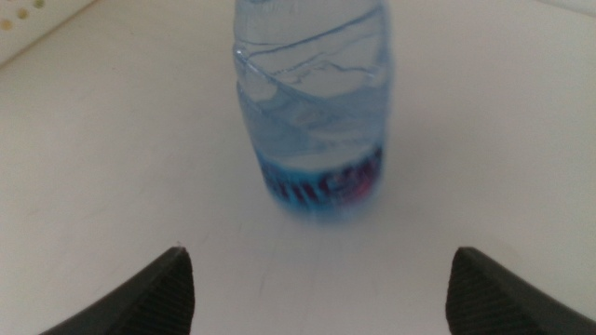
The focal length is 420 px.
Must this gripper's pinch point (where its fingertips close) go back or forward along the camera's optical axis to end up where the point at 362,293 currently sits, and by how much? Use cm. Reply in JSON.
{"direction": "forward", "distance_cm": 9.4}

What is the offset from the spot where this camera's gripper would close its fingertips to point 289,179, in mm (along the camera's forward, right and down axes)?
(106, -11, -25)

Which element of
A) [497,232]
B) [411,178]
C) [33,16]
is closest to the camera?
[497,232]

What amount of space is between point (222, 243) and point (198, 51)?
0.17m

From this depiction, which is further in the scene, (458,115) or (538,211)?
(458,115)

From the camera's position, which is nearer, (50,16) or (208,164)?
(208,164)

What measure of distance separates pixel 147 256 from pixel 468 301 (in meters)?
0.18

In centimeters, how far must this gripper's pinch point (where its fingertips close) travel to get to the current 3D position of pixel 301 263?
10.8

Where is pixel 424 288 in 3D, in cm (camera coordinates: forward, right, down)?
(21.2, 6.3, 6.1)

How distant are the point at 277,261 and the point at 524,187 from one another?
14.4cm

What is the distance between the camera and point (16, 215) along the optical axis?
262 millimetres

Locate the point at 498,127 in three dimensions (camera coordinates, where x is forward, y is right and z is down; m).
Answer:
(0.264, 0.125, -0.024)

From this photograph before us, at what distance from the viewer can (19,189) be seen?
274 mm

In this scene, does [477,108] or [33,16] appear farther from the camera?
[33,16]

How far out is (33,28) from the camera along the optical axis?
1.141ft

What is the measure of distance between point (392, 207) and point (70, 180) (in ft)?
0.67

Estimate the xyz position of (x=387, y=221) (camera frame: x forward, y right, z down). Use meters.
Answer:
(0.234, 0.050, 0.031)

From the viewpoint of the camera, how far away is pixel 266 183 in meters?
0.25

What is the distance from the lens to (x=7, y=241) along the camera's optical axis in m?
0.25

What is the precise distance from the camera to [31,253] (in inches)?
9.65

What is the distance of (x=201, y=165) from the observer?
270mm

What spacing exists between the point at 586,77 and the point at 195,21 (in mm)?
298

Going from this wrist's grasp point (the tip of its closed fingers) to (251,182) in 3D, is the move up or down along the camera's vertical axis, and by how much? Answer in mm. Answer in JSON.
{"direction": "up", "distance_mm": 22}

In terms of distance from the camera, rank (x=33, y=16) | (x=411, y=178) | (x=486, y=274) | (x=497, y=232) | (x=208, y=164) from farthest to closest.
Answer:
(x=33, y=16), (x=208, y=164), (x=411, y=178), (x=497, y=232), (x=486, y=274)

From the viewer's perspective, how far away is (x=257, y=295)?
21.7 cm

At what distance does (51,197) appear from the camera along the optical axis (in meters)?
0.27

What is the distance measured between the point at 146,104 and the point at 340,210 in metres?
0.17
